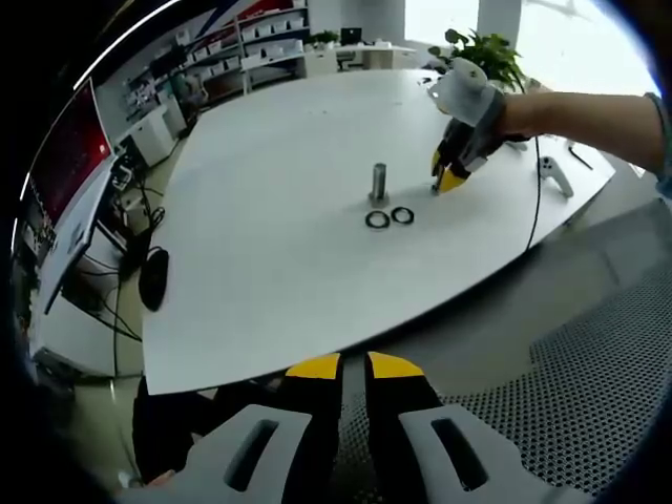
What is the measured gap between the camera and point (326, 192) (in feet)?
1.180

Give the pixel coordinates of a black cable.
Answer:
[538,205]

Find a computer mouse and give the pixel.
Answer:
(152, 277)

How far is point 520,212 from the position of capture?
324 millimetres

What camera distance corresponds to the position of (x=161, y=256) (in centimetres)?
29.8

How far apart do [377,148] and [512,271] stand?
34.9cm

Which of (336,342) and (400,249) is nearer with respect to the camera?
(336,342)

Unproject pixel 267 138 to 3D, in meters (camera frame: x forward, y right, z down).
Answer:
(0.493, -0.213, -0.307)

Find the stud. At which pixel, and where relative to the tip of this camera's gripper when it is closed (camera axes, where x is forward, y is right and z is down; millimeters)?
(378, 185), offset (186, 45, -153)

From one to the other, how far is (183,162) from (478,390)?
2.814 feet

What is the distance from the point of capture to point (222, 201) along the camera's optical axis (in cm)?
37.4

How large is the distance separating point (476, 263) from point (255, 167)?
0.452 meters

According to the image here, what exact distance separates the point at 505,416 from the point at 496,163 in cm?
50.2

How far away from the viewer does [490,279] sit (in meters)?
0.268

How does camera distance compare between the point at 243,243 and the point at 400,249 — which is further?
the point at 243,243

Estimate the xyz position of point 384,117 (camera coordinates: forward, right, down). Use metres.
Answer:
(0.519, 0.097, -0.381)

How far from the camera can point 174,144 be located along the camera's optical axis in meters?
2.476

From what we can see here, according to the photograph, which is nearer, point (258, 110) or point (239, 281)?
point (239, 281)

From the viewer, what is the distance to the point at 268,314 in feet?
0.841

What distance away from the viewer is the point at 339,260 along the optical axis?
0.290 metres
